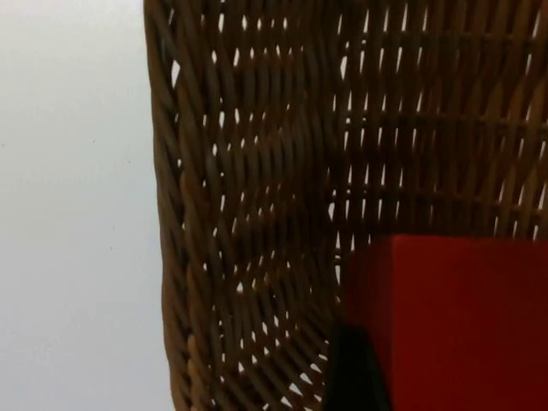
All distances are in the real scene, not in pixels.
distance from pixel (122, 76) to pixel (137, 242) is roughly 0.088 meters
The distance from pixel (44, 21) to pixel (109, 56) is 0.041 meters.
From where the picture was taken, pixel (59, 59) is about 0.280 meters away.
Measured in 3D, the distance from pixel (62, 292) to pixel (134, 240) is 0.045 meters.
From the viewpoint of this photo, pixel (137, 242) is 0.268 meters away.
